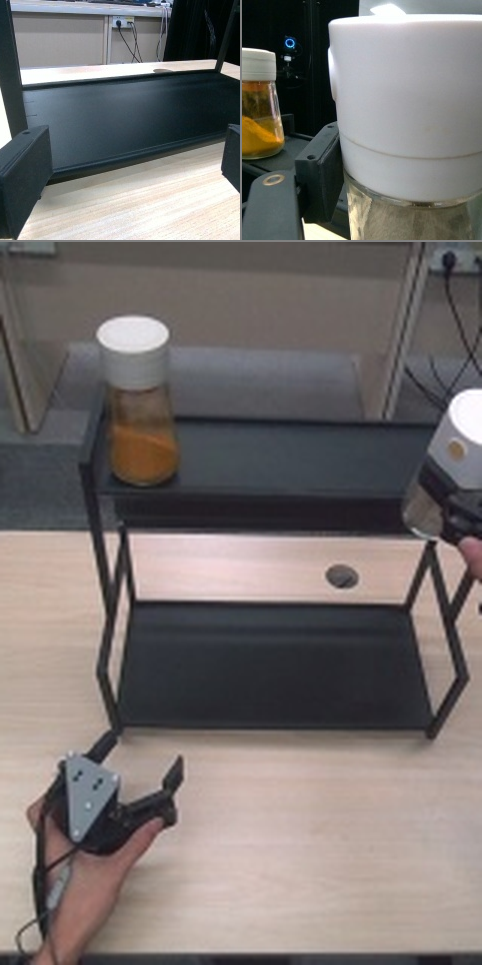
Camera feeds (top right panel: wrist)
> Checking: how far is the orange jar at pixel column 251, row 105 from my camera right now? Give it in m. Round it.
0.25 m
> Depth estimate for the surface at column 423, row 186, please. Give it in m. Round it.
0.06 m
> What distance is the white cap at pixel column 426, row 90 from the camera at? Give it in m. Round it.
0.05 m
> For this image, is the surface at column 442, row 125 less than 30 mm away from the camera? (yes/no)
no
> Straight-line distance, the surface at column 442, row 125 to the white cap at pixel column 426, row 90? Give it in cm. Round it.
1 cm
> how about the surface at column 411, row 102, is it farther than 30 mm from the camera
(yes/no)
yes
